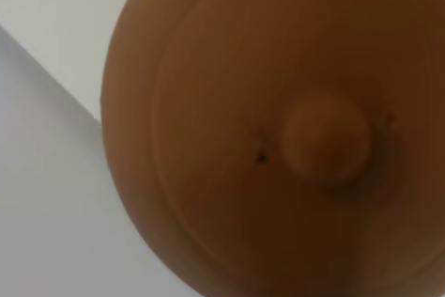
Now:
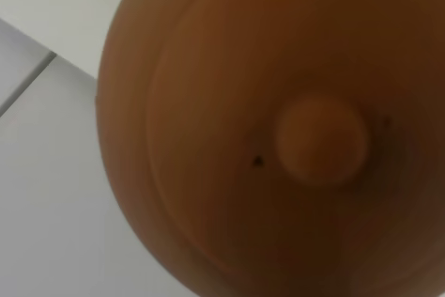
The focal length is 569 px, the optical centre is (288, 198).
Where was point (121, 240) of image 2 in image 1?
out of view
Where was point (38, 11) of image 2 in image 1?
out of view
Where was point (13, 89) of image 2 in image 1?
out of view
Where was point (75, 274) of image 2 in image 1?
out of view
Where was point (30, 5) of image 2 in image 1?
out of view
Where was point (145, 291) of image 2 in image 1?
out of view
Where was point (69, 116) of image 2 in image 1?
out of view
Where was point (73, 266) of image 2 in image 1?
out of view
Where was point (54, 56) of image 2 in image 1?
out of view
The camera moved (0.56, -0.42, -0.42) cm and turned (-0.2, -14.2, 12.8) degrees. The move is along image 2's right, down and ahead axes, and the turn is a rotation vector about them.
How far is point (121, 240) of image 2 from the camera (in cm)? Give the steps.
In image 1: out of view, so can't triangulate
Depth by eye ≈ 38.3 cm
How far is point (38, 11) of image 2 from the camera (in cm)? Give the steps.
In image 1: out of view, so can't triangulate
Depth by eye ≈ 31.9 cm
